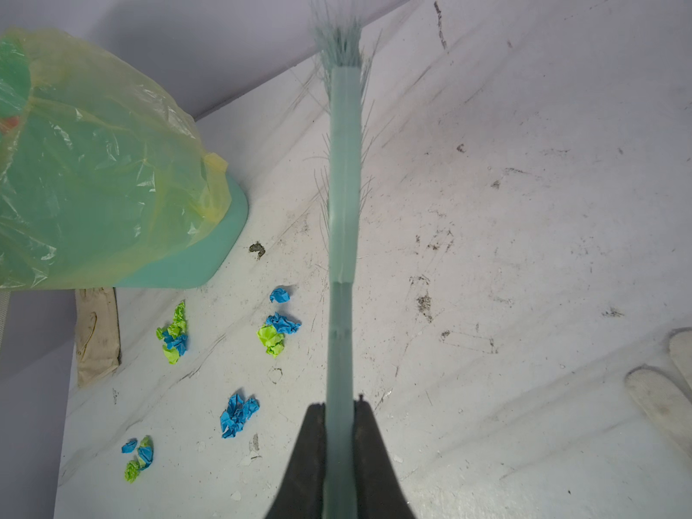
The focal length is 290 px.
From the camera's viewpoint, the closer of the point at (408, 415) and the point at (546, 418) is the point at (546, 418).
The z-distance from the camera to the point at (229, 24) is 41.9 centimeters.
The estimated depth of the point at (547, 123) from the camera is 30.0 centimeters.
